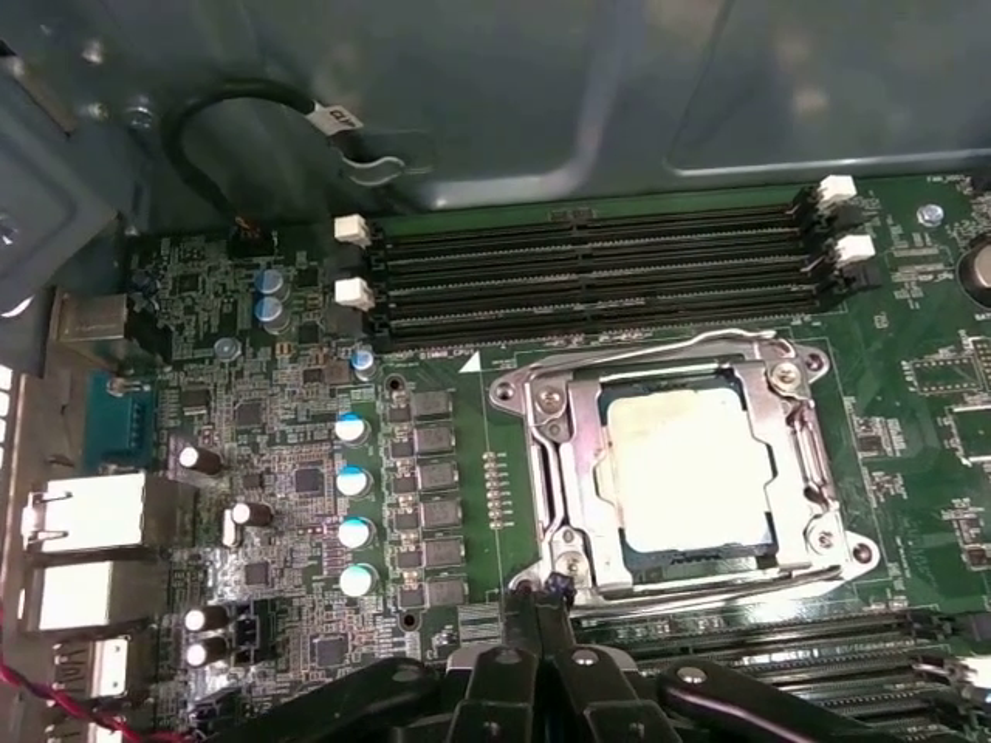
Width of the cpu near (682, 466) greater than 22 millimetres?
yes
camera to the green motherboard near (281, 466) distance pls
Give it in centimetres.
17.7
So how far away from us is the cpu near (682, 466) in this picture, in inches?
6.7
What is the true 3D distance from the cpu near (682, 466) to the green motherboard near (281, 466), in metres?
0.114
